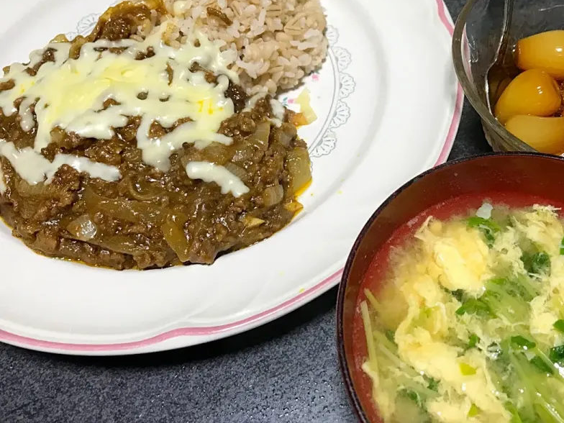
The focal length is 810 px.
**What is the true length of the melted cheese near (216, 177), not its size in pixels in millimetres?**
32 mm.

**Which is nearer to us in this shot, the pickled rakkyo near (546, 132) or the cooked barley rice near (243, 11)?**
The pickled rakkyo.

